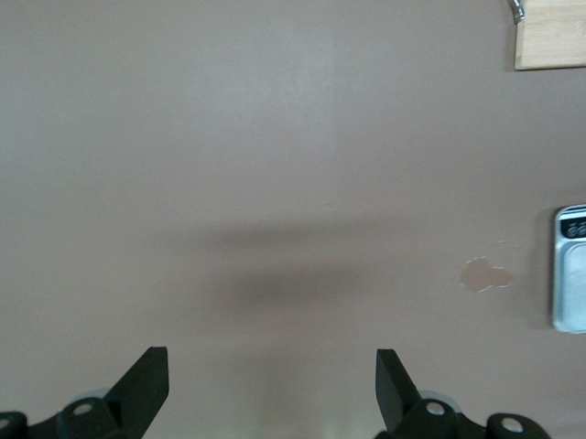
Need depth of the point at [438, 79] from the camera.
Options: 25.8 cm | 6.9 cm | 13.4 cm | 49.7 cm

49.7 cm

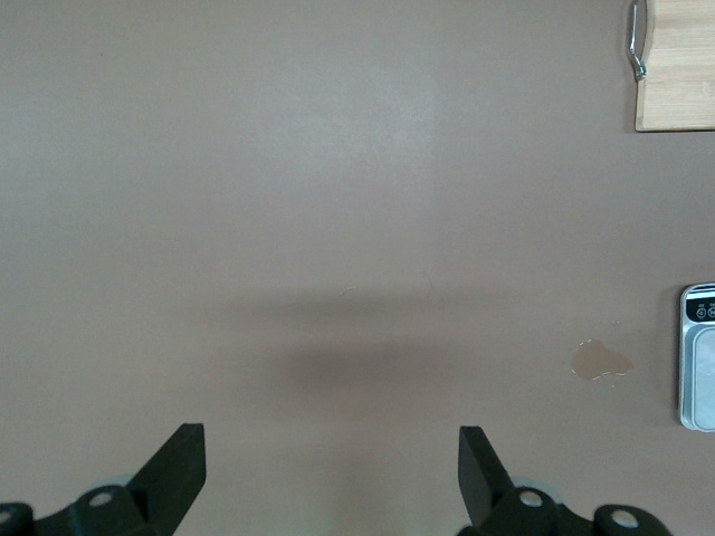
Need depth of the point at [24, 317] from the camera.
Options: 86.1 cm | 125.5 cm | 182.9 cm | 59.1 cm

59.1 cm

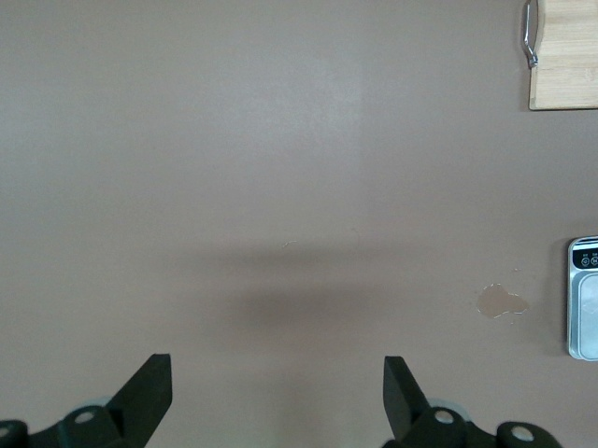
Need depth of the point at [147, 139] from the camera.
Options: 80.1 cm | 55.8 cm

55.8 cm

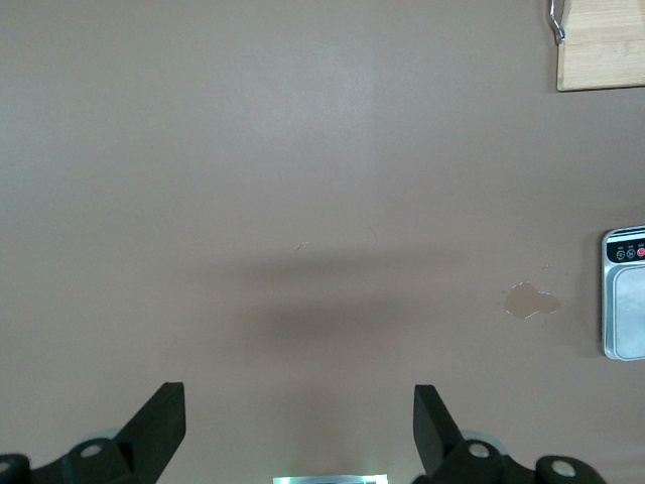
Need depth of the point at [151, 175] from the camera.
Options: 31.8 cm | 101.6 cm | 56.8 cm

56.8 cm

